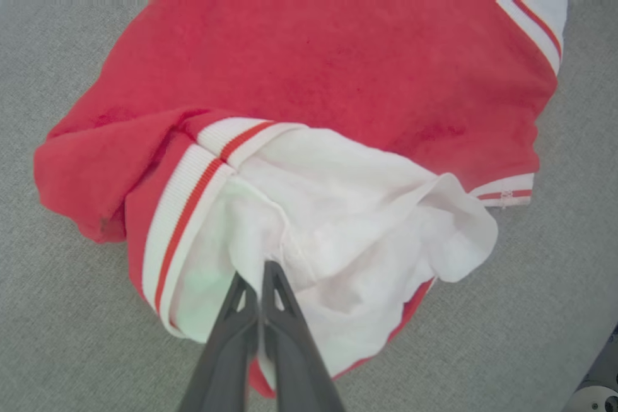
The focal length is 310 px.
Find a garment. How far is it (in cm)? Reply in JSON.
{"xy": [299, 133], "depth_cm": 10.8}
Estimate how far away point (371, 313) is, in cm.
10.3
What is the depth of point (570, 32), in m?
0.188
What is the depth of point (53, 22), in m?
0.202
